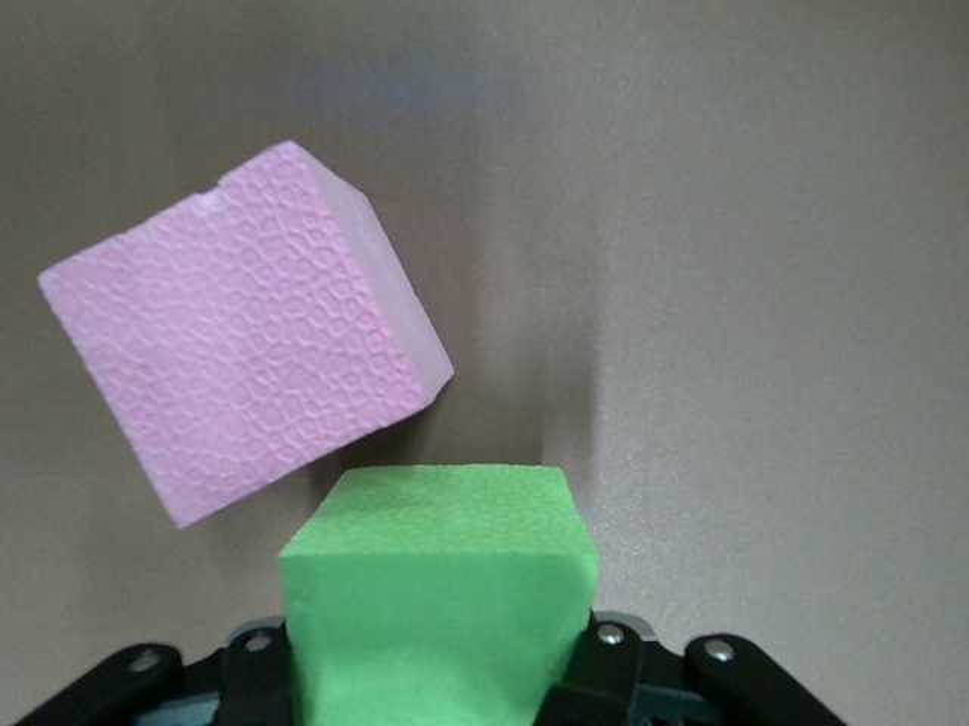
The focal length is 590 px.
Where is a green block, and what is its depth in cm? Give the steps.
Location: (439, 583)
Endpoints: (285, 595), (592, 595)
Size in pixels = 592 − 285 = 307 px
Actual size ≈ 5.6 cm
Distance = focal length × actual size ÷ size in pixels = 590 × 5.6 ÷ 307 = 10.8 cm
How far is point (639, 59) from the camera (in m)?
0.17
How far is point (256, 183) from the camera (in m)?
0.11
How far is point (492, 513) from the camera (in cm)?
12.6
